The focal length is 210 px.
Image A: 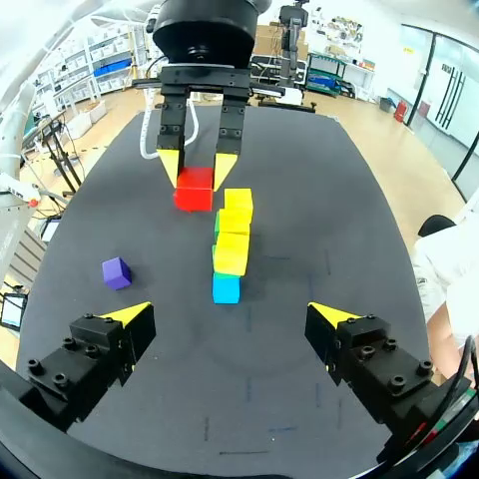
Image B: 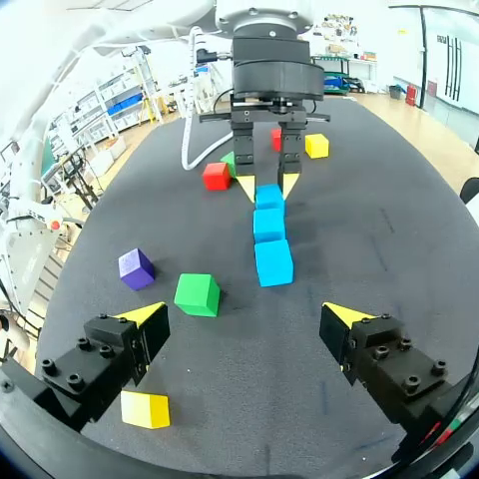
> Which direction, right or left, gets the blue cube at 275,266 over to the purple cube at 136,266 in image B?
left
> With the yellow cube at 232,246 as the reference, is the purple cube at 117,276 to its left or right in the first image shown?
left
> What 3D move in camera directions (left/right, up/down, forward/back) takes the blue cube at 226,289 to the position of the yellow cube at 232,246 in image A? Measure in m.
0.009 right, 0.050 up, 0.037 back
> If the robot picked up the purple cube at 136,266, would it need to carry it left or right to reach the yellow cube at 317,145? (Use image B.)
right
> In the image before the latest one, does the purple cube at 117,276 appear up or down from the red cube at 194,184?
down
